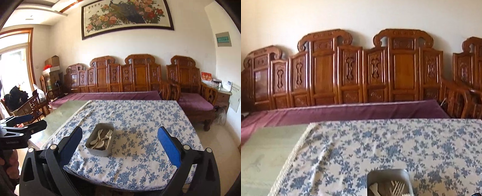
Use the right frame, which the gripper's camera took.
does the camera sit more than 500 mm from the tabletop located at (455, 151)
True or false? true
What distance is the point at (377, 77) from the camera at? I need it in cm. Looks like 159.3 cm.
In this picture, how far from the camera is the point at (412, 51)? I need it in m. Estimated at 1.537 m.
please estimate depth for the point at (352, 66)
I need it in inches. About 63.5 in.
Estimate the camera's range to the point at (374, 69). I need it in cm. That's 159.3 cm.
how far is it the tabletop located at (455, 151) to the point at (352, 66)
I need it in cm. About 117.4 cm.
